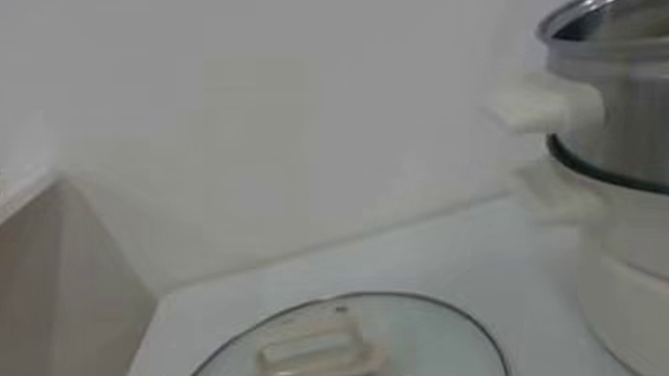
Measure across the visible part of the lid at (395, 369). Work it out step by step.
True span ≈ 27.7 cm
Edge pixels: (198, 369), (510, 369)
Span in pixels = 510 - 198 = 312 px
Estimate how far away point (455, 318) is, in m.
0.473
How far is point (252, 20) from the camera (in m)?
0.583
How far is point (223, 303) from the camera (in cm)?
64.3
